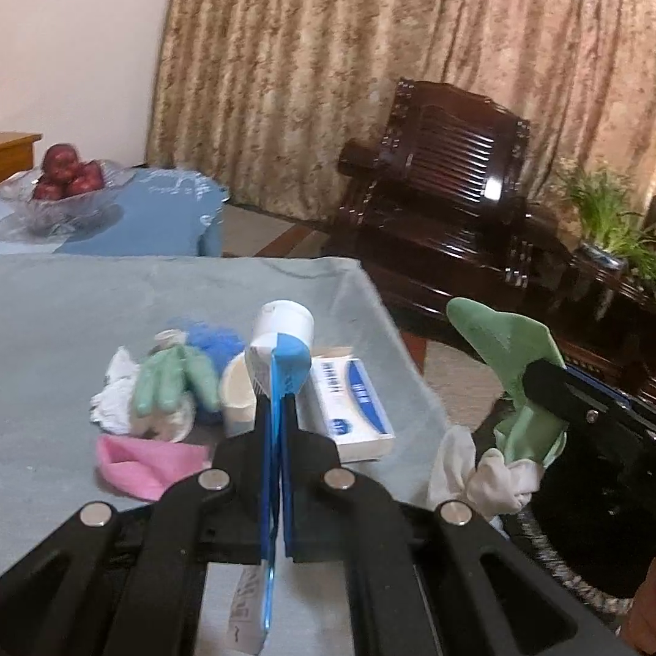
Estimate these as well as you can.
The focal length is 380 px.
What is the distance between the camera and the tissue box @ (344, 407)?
Looks like 31 cm.

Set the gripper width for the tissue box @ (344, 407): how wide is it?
My estimate is 7 cm.

